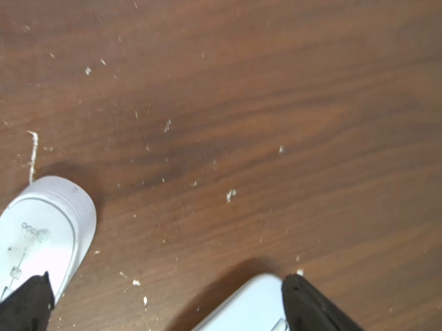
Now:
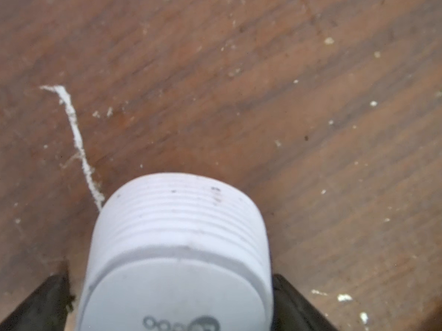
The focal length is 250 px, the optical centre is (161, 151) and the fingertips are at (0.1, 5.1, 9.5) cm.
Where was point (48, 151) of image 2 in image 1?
[19, 157]
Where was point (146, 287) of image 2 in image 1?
[28, 210]
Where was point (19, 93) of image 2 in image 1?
[18, 130]
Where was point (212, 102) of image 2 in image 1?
[94, 158]
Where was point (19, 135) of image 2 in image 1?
[10, 147]
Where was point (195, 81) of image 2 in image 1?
[90, 148]
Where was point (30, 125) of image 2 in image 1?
[17, 144]
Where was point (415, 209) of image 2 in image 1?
[178, 239]
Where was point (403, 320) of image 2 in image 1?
[167, 309]
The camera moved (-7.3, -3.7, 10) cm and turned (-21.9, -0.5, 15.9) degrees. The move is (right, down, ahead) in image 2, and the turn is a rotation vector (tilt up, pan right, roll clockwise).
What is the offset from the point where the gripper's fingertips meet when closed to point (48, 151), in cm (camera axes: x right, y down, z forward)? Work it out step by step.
In image 1: (19, 157)
Lens distortion: small
Corrected for the turn = (19, 157) rotated by (21.9, 0.5, -15.9) degrees = (11, 100)
Shift in y = 100 - 151 = -51 px
Pixels from centre = 100 - 151 = -51 px
Depth = (focal length · move down - pixels from centre · move ahead) / shift = (250 · (-3.7) - (-51) · 10) / (-51) = (-925 - (-510)) / (-51) = -415 / (-51) = 8.1 cm
Right of the camera = (x - centre x) · depth / focal length = (48 - 161) · 8.1 / 250 = -3.7 cm
Down from the camera = (y - centre y) · depth / focal length = (151 - 151) · 8.1 / 250 = 0.0 cm
From the fingertips = (right, down, depth) - fingertips = (-3.7, 0.0, 8.1) - (0.1, 5.1, 9.5) = (-3.8, -5.1, -1.4) cm
Between the fingers? no
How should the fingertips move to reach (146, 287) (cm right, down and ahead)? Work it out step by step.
In image 1: (28, 210)
Lens distortion: small
Corrected for the turn = (28, 210) rotated by (21.9, 0.5, -15.9) degrees = (44, 147)
Shift in y = 147 - 287 = -140 px
Pixels from centre = 147 - 151 = -4 px
Depth = (focal length · move down - pixels from centre · move ahead) / shift = (250 · (-3.7) - (-4) · 10) / (-140) = (-925 - (-40)) / (-140) = -885 / (-140) = 6.3 cm
Right of the camera ≈ -0.4 cm
Down from the camera ≈ 3.2 cm
From the fingertips = (right, down, depth) - fingertips = (-0.4, 3.2, 6.3) - (0.1, 5.1, 9.5) = (-0.5, -1.9, -3.2) cm
Between the fingers? no
